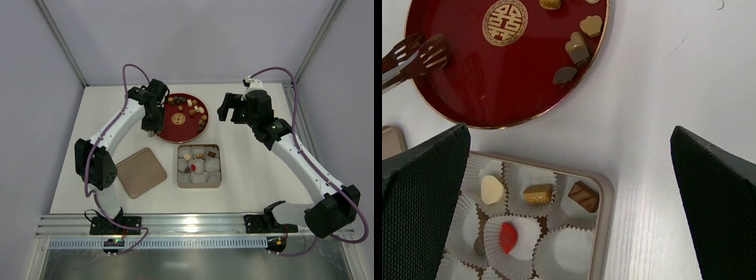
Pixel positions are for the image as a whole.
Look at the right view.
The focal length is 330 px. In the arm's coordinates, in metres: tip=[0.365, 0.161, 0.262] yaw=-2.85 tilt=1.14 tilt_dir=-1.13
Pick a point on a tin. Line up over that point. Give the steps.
Tin: pixel (604, 229)
Going straight down, the gripper lands at: (638, 159)
Gap right in the image ≈ -0.038 m
Gap up in the image ≈ -0.073 m
Image right, in the arm's axes = (cos(yaw), sin(yaw)) = (cos(-2.85), sin(-2.85)) = (-0.958, -0.287)
Image up, in the arm's axes = (-sin(yaw), cos(yaw)) = (0.287, -0.958)
Move = gap right × image right + gap up × image up = -0.038 × (-0.958, -0.287) + (-0.073) × (0.287, -0.958) = (0.015, 0.081) m
Goal = tip + move = (0.365, 0.161) + (0.015, 0.081) = (0.380, 0.242) m
Length of the move = √(0.015² + 0.081²) = 0.082 m
Lined up before moving (within 0.02 m)? 0.082 ≥ 0.02, so no
